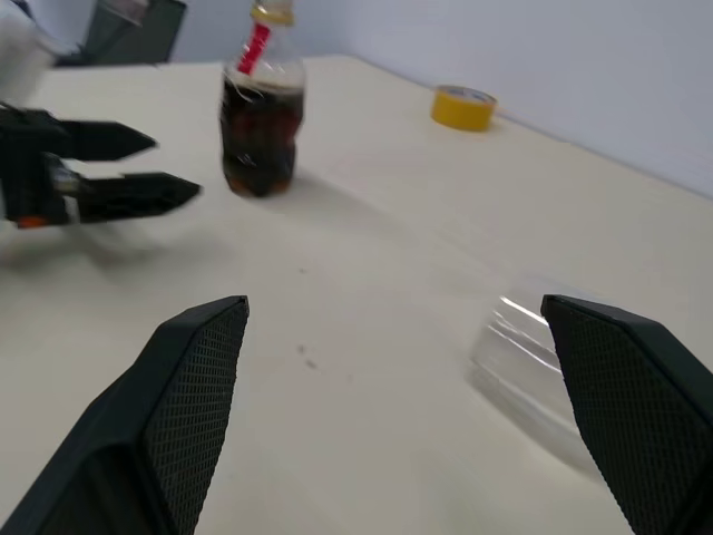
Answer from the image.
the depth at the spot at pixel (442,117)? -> The spot at pixel (442,117) sits about 59.1 centimeters away.
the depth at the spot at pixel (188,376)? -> The spot at pixel (188,376) sits about 6.9 centimeters away.
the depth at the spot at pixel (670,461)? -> The spot at pixel (670,461) sits about 6.3 centimeters away.
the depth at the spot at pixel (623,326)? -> The spot at pixel (623,326) sits about 7.6 centimeters away.
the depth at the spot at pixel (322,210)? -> The spot at pixel (322,210) sits about 37.0 centimeters away.
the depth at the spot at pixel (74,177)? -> The spot at pixel (74,177) sits about 24.0 centimeters away.
